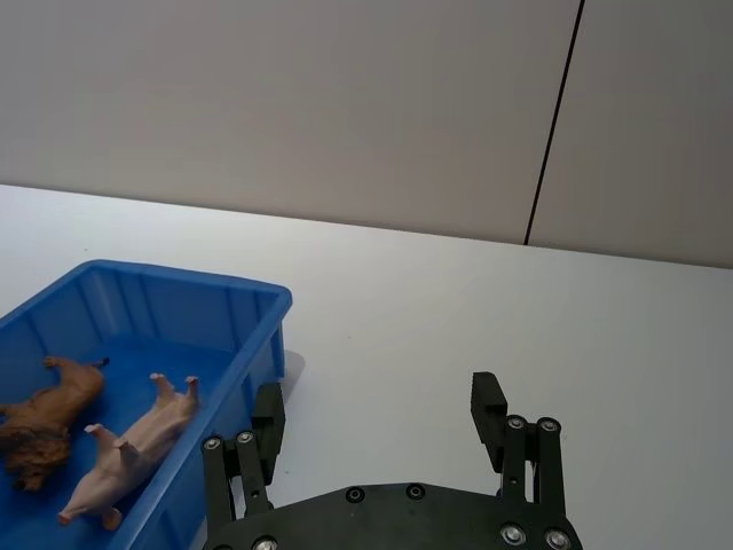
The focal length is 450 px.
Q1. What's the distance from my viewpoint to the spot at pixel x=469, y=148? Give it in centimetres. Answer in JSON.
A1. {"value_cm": 52.0}

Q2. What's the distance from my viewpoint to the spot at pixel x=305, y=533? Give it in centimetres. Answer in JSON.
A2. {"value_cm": 10.3}

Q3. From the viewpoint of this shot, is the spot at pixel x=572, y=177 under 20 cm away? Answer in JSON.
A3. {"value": false}

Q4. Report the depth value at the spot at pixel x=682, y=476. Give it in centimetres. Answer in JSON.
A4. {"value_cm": 29.6}

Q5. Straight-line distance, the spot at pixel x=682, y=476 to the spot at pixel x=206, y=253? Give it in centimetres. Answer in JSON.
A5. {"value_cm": 48.2}

